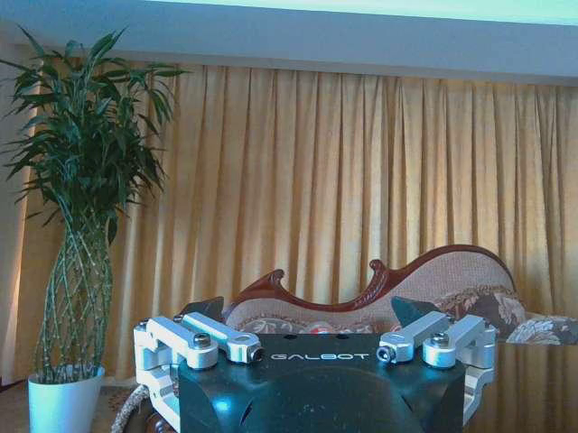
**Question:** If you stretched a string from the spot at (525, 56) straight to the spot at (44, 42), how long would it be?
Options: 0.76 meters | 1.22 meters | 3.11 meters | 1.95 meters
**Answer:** 3.11 meters

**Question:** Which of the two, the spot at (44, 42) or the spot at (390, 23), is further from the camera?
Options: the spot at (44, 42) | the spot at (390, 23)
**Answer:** the spot at (44, 42)

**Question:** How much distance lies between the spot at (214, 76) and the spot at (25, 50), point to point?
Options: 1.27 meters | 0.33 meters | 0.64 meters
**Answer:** 1.27 meters

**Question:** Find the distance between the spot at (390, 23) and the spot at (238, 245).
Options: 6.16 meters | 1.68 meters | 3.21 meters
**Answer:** 1.68 meters

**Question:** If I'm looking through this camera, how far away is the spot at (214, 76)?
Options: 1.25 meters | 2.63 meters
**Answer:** 2.63 meters

